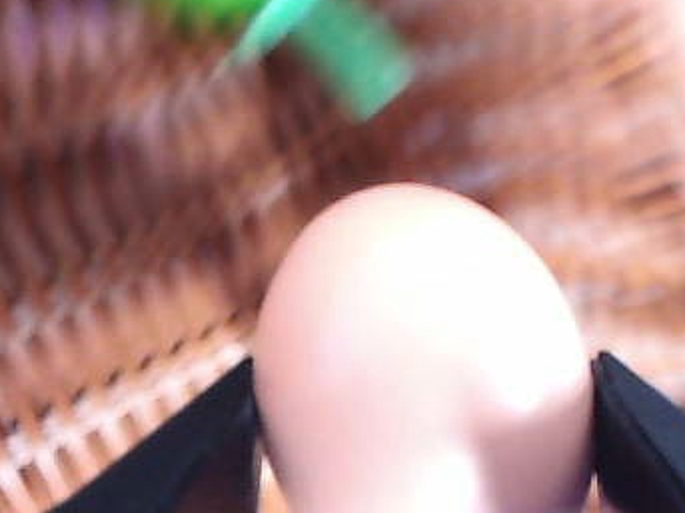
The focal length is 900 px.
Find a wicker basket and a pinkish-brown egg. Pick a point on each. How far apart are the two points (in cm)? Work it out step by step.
Wicker basket: at (52, 202), depth ≈ 14.2 cm
Pinkish-brown egg: at (426, 386), depth ≈ 10.6 cm
Gap across the image ≈ 6.2 cm
Depth gap = 14.2 - 10.6 = 3.6 cm
Total distance = √(gap across the image² + depth gap²) = √(6.2² + 3.6²) = 7.2 cm
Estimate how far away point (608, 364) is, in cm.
12.1
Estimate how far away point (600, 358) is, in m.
0.13
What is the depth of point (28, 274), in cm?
14.1
